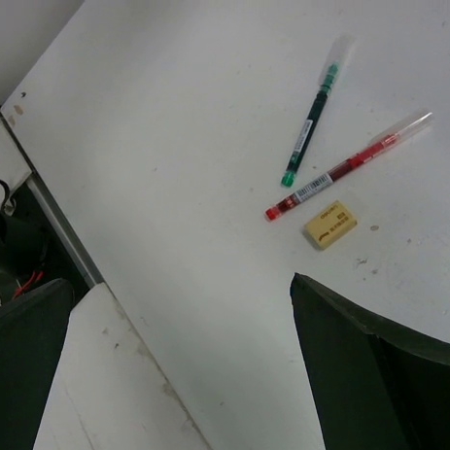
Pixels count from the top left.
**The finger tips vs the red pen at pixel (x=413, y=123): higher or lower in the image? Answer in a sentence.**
In the image, the finger tips appear lower than the red pen at pixel (x=413, y=123).

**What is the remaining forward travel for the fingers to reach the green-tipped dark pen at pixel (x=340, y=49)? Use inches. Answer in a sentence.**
The green-tipped dark pen at pixel (x=340, y=49) lies ahead of the gripper tips, along the gripper axis, by 10.2 inches.

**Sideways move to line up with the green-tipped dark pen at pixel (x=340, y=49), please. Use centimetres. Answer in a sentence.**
The TCP must translate sideways to align with the green-tipped dark pen at pixel (x=340, y=49), by 13.5 centimetres right.

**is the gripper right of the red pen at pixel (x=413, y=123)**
Nope.

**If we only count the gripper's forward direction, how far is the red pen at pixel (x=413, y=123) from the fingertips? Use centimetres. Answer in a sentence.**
Counting only the direction the gripper points, the red pen at pixel (x=413, y=123) is ahead of the jaw tips by 16.7 centimetres.

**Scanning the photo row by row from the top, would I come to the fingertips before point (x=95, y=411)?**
Yep.

